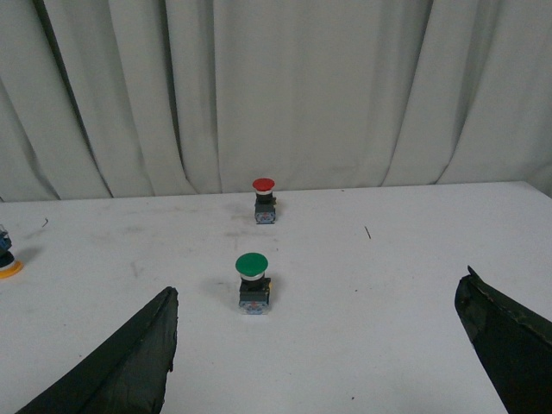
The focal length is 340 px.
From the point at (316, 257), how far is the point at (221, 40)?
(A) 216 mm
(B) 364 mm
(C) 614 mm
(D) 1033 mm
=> (B) 364 mm
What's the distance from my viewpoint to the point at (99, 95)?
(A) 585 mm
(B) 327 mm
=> (A) 585 mm
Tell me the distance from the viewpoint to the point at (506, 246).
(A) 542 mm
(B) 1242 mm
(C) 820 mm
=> (A) 542 mm
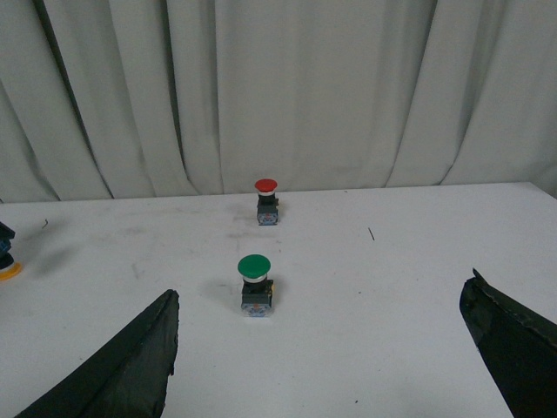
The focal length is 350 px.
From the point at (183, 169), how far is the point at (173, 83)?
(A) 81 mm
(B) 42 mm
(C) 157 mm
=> (C) 157 mm
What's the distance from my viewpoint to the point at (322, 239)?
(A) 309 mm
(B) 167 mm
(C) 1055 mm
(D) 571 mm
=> (D) 571 mm
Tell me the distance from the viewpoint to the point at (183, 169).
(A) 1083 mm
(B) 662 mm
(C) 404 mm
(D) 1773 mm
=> (B) 662 mm
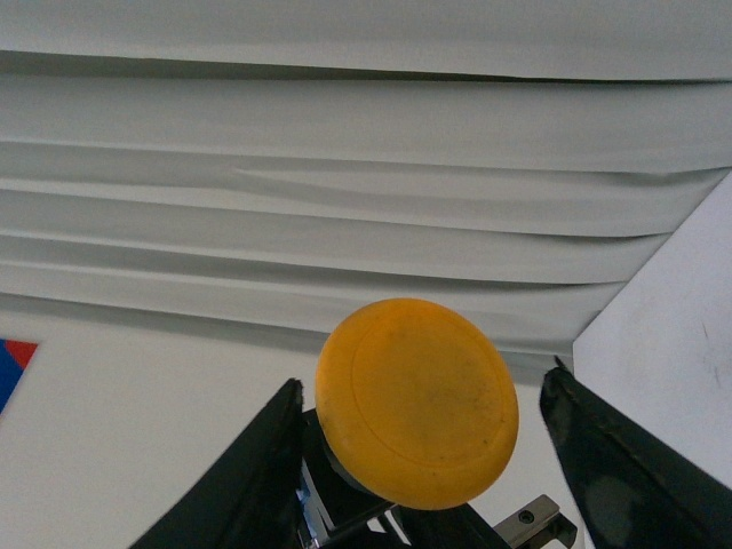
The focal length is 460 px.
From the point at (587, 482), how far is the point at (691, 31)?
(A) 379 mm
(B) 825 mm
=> (A) 379 mm
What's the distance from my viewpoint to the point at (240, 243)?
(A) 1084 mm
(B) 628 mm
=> (B) 628 mm
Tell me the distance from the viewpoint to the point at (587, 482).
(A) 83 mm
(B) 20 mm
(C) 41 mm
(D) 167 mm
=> (A) 83 mm
